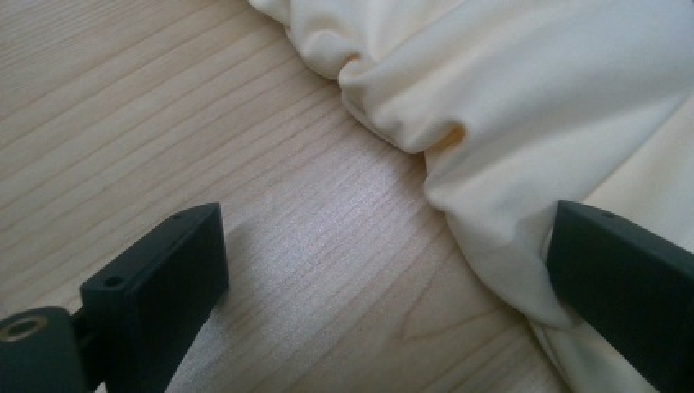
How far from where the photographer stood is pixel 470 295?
99mm

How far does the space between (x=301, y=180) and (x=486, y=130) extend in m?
0.05

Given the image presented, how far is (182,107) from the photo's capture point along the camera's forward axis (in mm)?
118

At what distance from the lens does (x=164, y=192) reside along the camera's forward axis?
108mm

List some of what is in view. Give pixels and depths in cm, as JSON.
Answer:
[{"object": "shirt", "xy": [531, 99], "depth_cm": 8.8}]

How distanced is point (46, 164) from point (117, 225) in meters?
0.03

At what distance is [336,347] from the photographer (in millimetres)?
95

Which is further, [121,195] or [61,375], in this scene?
[121,195]

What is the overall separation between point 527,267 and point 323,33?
0.277 ft

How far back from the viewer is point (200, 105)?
11.8cm

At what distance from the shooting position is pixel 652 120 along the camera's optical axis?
94 mm

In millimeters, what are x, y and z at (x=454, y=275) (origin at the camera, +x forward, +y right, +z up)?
(101, 30, -22)

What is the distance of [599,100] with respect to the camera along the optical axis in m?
0.09

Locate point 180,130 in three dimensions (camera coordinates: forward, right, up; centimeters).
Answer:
(11.5, -5.4, 2.2)

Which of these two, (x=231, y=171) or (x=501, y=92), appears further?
(x=231, y=171)

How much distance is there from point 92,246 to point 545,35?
5.45 inches

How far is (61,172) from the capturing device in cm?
11.0

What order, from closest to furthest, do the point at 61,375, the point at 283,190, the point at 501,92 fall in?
the point at 61,375, the point at 501,92, the point at 283,190
